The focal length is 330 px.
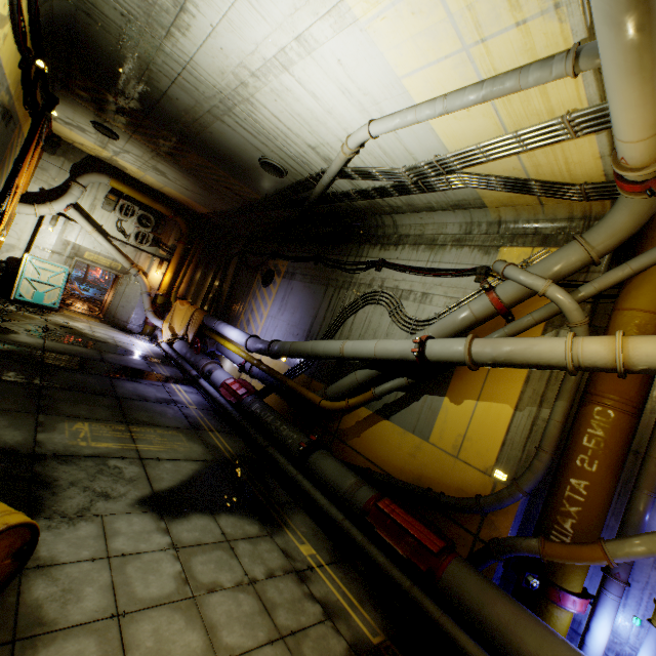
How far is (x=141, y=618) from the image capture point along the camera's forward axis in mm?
3182

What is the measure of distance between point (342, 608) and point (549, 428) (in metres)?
4.09

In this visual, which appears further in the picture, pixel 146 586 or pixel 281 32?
pixel 281 32

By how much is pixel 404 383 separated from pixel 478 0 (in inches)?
234

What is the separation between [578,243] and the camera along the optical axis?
5422 millimetres

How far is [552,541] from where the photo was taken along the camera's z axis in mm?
4621

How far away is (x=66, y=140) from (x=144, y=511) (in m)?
16.8

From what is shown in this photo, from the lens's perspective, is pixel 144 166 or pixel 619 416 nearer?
pixel 619 416

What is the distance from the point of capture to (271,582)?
4.23m

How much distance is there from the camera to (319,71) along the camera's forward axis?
5273 millimetres

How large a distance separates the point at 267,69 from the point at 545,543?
28.3ft

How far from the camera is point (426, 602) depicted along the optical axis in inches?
180

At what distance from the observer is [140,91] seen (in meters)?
7.95

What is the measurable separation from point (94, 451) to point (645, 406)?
8969 mm

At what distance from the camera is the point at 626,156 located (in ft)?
13.2

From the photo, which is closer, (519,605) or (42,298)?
(519,605)

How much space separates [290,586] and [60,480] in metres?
3.49

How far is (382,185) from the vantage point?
7801 millimetres

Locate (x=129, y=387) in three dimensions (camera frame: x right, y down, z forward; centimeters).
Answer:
(-547, 165, 905)

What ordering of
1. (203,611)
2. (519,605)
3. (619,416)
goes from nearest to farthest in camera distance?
(203,611) → (519,605) → (619,416)

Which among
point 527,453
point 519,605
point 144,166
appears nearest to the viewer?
point 519,605

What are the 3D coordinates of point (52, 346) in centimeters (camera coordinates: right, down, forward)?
(-833, 57, 993)

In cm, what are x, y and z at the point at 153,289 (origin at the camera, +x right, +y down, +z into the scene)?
(-916, -201, 1719)
